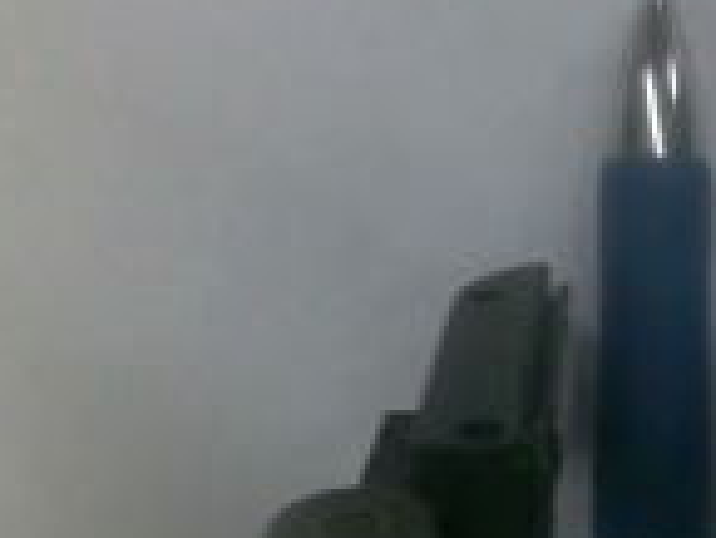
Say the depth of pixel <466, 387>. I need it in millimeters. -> roughly 78 millimeters
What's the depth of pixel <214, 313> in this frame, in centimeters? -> roughly 12.3 centimeters
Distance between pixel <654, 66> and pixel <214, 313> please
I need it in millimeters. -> roughly 55 millimeters
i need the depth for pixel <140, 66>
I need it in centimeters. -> roughly 12.5 centimeters
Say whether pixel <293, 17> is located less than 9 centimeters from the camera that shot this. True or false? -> false
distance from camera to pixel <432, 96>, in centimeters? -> roughly 11.7 centimeters
